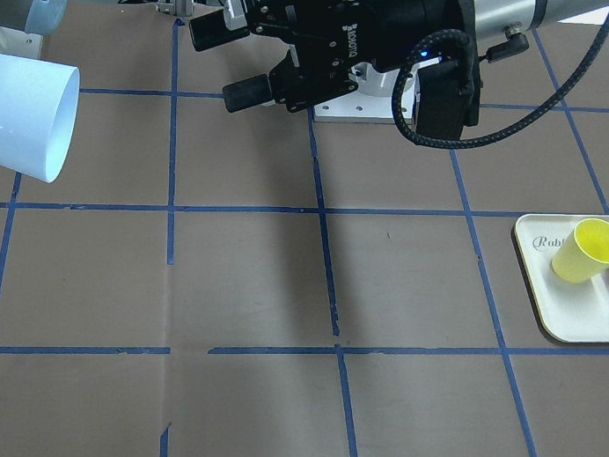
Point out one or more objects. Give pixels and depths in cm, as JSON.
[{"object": "beige serving tray", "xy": [590, 309], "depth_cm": 90.9}, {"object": "yellow plastic cup", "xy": [589, 249], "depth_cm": 91.6}]
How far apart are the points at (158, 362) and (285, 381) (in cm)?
17.5
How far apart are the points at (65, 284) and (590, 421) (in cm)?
75.3
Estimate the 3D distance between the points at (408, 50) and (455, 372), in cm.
57.7
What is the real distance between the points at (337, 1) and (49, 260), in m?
0.63
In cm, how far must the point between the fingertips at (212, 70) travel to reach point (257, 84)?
5.1
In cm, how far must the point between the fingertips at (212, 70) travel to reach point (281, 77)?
6.6
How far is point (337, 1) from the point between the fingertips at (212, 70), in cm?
10.3
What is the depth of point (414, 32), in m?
0.40
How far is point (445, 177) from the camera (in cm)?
103.0
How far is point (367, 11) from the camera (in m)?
0.40
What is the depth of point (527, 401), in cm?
83.6
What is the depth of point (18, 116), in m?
0.36
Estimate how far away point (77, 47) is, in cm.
114.1
